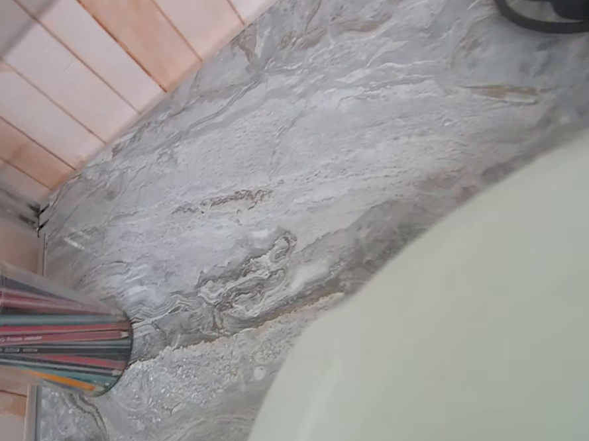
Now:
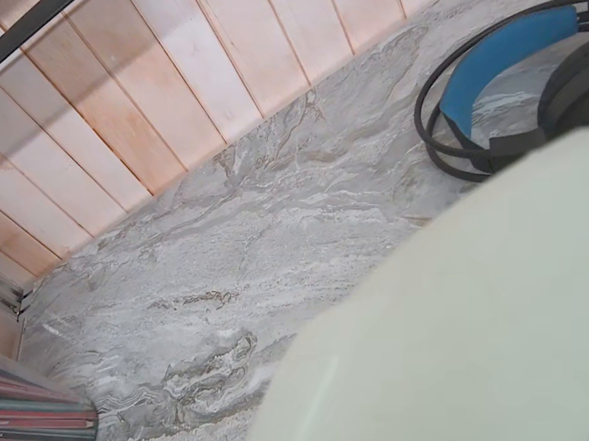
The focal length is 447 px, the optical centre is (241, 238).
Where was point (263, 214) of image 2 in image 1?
[294, 100]
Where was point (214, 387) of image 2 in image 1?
[253, 290]
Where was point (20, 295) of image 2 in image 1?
[38, 210]
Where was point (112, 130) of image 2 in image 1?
[114, 17]
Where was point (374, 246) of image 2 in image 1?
[429, 125]
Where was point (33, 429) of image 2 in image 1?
[68, 342]
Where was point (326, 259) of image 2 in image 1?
[371, 145]
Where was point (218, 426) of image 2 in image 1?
[260, 330]
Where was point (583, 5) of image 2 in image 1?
out of view
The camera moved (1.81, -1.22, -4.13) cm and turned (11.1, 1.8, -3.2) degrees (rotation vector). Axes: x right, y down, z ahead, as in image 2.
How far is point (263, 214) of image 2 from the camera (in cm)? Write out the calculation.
In image 1: (294, 100)
Lens distortion: small, but non-square pixels can throw off triangulation
Estimated depth ≈ 49.9 cm
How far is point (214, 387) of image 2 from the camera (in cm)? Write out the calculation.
In image 1: (253, 290)
Lens distortion: small, but non-square pixels can throw off triangulation
Estimated depth ≈ 40.5 cm
